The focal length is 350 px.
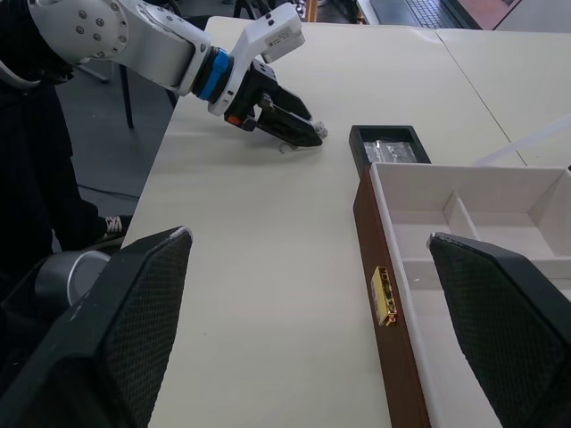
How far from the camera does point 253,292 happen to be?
0.26m

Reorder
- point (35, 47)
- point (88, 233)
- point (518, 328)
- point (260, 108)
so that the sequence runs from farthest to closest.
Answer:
point (88, 233) > point (260, 108) > point (35, 47) > point (518, 328)

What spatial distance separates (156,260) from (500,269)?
73 millimetres

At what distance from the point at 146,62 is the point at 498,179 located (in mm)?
323

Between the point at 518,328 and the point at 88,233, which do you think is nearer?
the point at 518,328

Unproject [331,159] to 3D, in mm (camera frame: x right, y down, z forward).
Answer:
(49, -57, 369)

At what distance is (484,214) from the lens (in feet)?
1.02

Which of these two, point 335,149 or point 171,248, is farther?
point 335,149

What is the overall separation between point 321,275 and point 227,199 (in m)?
0.11

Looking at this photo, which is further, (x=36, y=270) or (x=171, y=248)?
(x=36, y=270)

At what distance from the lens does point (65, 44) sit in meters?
0.27

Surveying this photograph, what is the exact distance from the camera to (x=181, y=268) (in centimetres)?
9.3

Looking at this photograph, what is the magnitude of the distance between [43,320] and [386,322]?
13.95 inches

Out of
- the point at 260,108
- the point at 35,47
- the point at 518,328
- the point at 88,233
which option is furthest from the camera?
the point at 88,233

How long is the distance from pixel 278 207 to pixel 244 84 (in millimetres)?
123

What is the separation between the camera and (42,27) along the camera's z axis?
0.26 meters

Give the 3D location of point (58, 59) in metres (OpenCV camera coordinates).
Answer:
(-0.188, -0.128, 0.285)

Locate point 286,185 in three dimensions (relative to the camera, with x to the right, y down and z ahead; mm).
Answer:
(2, -27, 338)

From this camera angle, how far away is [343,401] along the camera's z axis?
0.21 m

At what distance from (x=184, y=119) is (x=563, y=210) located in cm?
38.2

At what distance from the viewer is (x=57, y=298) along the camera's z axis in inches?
14.36

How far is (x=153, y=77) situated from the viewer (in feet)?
1.04

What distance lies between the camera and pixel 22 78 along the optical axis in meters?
0.28
